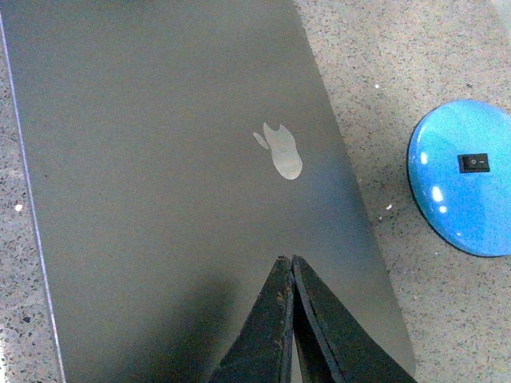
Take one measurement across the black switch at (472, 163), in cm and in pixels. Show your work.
Actual span ≈ 2.0 cm
Edges: (460, 164), (487, 162)
Span in the image = √((487 − 460)² + (164 − 162)²) = 27 px
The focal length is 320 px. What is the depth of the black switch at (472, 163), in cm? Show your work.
Distance from the camera = focal length × actual span / span in the image = 320 × 2.0 / 27 = 23.7 cm
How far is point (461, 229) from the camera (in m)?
0.25
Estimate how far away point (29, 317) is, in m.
0.16
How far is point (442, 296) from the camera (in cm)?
24.8
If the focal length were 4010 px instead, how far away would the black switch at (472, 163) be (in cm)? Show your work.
Distance from the camera = focal length × actual span / span in the image = 4010 × 2.0 / 27 = 297.0 cm
